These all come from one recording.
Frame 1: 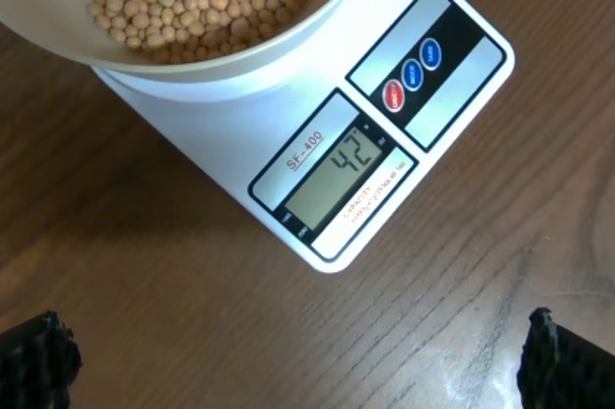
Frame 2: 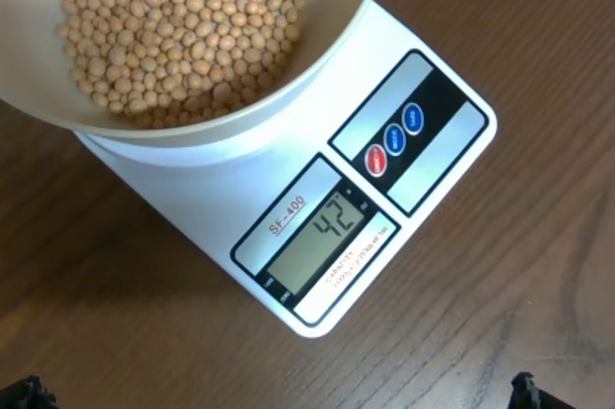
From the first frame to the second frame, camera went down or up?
up
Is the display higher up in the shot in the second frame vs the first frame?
no
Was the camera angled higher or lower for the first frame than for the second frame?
lower
